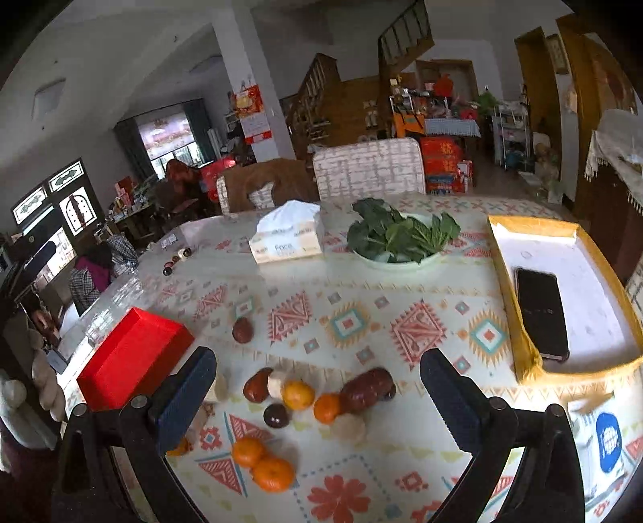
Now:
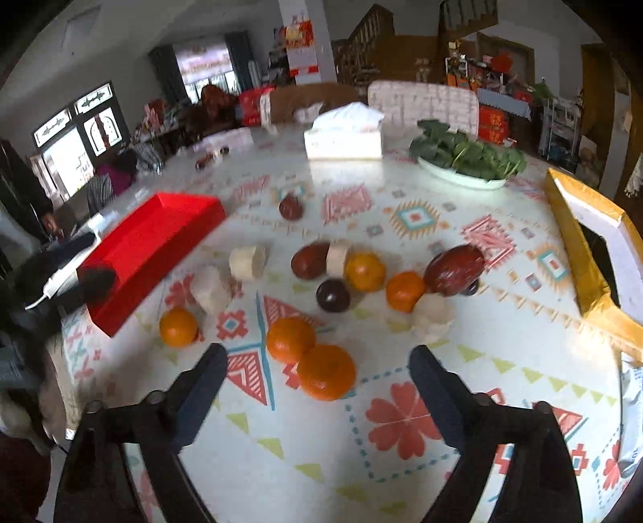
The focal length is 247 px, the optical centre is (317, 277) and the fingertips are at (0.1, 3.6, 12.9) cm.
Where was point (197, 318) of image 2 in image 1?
[185, 433]
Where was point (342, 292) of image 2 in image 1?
[281, 414]
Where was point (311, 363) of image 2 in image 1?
[260, 471]
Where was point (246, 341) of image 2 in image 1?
[221, 451]
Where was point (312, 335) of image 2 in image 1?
[263, 449]
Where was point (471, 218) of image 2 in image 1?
[401, 310]
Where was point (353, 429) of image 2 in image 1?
[300, 508]
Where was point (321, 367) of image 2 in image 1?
[266, 474]
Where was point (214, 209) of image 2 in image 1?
[181, 335]
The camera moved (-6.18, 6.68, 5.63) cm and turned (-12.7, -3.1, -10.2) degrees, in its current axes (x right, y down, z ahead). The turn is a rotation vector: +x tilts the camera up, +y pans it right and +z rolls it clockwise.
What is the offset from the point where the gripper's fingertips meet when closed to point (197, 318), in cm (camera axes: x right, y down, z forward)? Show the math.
In image 1: (185, 433)
Lens distortion: too large to triangulate
Depth by eye ≈ 21.5 cm
Right of the camera ≈ -11.5 cm
Down from the camera ≈ 3.9 cm
Offset = (right, down, depth) - fingertips = (-11.5, 3.9, 21.5) - (0.1, 3.6, 12.9) = (-11.6, 0.3, 8.6) cm
Between the fingers? no
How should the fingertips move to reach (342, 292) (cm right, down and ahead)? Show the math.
In image 1: (281, 414)
Lens distortion: too large to triangulate
Depth by eye ≈ 18.4 cm
Right of the camera = (x - centre x) × depth / focal length = (342 - 317) × 18.4 / 247 = 1.9 cm
Down from the camera = (y - centre y) × depth / focal length = (292 - 277) × 18.4 / 247 = 1.1 cm
Offset = (right, down, depth) - fingertips = (1.9, 1.1, 18.4) - (0.1, 3.6, 12.9) = (1.8, -2.5, 5.5) cm
Between the fingers? no
